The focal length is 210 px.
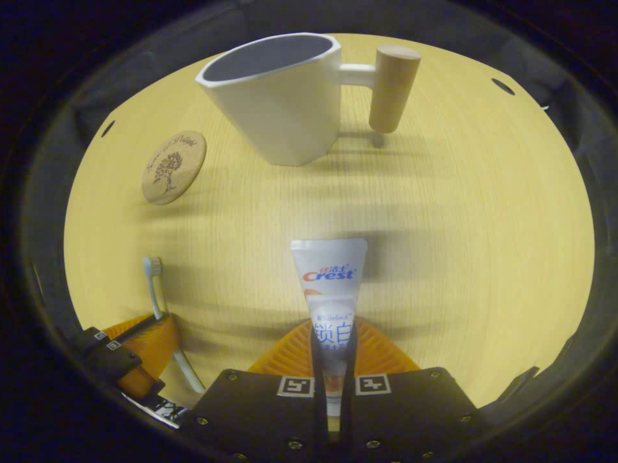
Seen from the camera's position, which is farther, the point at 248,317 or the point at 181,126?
the point at 181,126

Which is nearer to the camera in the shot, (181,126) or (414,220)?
(414,220)

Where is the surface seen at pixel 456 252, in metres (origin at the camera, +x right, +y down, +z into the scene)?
(0.113, 0.018, 0.128)

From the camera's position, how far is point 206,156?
161 millimetres

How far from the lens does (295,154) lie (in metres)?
0.131

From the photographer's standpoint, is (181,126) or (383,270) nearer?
(383,270)

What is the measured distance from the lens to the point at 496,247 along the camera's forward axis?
0.123m

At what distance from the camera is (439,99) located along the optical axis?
14.7cm

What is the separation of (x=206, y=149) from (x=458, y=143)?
0.775ft

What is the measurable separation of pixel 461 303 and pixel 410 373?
0.103m

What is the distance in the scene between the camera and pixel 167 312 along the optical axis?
14.7 cm

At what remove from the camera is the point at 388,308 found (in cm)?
12.9

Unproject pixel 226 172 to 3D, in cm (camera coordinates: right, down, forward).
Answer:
(-7.0, -5.6, 15.6)

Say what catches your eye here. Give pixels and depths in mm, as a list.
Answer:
- coaster [173, 167]: 161 mm
- worktop [467, 244]: 127 mm
- toothpaste [329, 283]: 115 mm
- cup [280, 97]: 72 mm

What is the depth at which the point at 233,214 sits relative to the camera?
0.493 feet

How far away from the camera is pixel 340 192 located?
144 mm

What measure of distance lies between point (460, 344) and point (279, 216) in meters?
0.196
